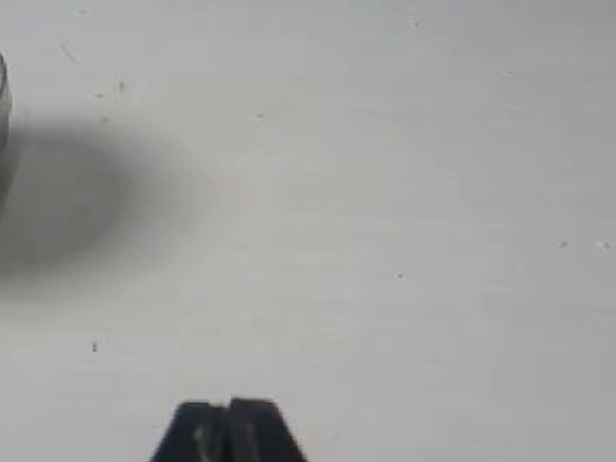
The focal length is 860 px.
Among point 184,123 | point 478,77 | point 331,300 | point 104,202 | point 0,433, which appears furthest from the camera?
point 478,77

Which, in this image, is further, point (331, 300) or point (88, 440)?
point (331, 300)

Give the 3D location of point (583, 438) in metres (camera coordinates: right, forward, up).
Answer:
(0.102, 0.334, -0.077)

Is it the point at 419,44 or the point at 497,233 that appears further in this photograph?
the point at 419,44

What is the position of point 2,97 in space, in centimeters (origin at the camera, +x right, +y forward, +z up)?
(-13.7, 37.8, 6.0)

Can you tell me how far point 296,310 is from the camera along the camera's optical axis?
37.3cm

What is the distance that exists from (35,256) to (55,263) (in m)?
0.011

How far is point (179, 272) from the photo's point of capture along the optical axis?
387 mm

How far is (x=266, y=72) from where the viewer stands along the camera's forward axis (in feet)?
1.727

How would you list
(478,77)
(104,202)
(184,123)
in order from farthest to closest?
(478,77), (184,123), (104,202)

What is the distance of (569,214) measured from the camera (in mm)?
438

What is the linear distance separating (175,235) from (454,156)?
16.0 centimetres

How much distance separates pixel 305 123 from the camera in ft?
1.597

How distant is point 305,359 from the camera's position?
35.3 centimetres

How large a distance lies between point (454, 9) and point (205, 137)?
231 millimetres

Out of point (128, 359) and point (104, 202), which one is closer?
point (128, 359)

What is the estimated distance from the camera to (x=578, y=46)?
1.881 ft

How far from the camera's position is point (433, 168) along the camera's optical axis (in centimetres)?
46.1

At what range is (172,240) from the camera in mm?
403

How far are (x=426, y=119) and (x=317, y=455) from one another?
238 millimetres

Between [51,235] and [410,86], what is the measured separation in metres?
0.237

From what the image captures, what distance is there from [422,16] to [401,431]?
0.348 m

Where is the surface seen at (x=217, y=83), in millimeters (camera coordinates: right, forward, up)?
(-54, 514, 89)
